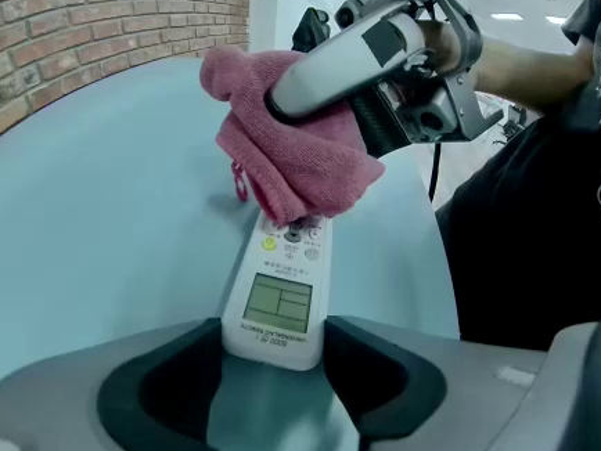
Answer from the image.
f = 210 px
the white remote control - width	2 inches
